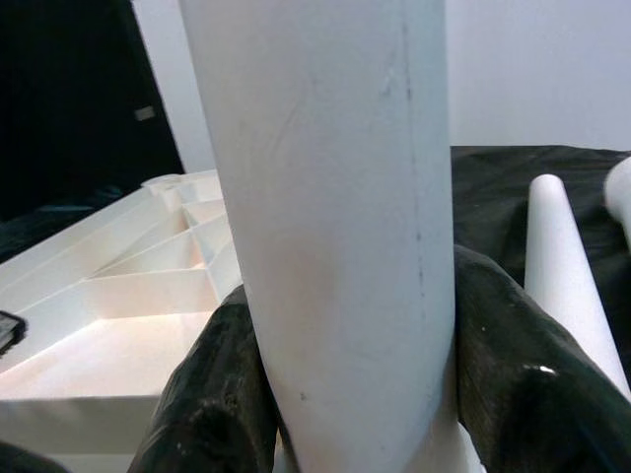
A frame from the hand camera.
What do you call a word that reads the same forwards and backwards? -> A palindrome
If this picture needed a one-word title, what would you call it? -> Cylinder
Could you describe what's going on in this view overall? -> A smooth white cylindrical object fills the middle of the view, with glossy black gripper fingers on either side of it. To the left is a pale tray divided into compartments, and to the right more white rod-like pieces rest near a dark, wrinkled covering. A plain pale surface and a very dark area make up the background.
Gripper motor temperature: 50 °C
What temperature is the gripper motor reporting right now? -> 50 °C
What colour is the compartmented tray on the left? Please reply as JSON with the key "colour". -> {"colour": "white"}
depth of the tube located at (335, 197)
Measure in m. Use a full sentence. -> Measured from the camera, the tube located at (335, 197) is 0.054 meters away.
